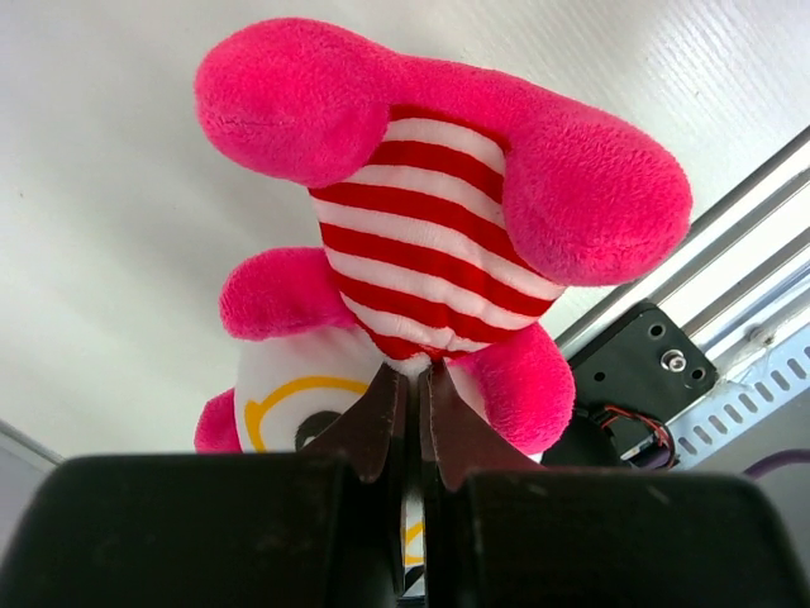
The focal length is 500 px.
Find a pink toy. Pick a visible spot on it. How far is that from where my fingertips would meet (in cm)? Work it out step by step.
Where the fingertips would meet: at (414, 368), depth ~ 14.9 cm
Pink toy: at (476, 193), depth ~ 11.9 cm
Forward = object depth - fingertip depth = 11.9 - 14.9 = -3.0 cm
Right of the fingertips ~ 1.5 cm
Down from the fingertips ~ -4.6 cm
Distance = sqrt(forward**2 + right**2 + down**2) = sqrt((-3.0)**2 + 1.5**2 + (-4.6)**2) = 5.7 cm
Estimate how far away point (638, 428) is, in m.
0.301
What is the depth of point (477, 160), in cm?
11.8
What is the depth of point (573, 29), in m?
0.222
